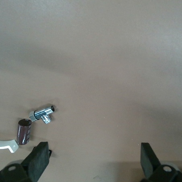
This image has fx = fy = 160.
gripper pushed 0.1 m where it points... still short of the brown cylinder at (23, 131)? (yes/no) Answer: Yes.
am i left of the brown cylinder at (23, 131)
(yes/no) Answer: No.
